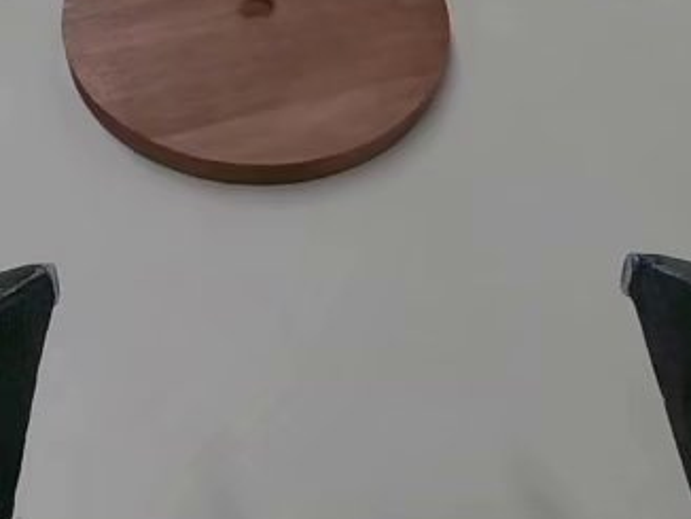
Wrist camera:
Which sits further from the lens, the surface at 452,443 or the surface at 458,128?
the surface at 458,128

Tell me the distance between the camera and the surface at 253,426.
approximately 23.2 cm

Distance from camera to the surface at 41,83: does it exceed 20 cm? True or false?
true

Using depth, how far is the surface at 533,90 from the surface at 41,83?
approximately 17.8 cm

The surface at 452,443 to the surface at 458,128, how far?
approximately 11.5 cm

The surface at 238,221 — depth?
approximately 26.7 cm

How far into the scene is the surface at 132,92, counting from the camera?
approximately 27.1 cm

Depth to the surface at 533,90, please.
approximately 31.2 cm

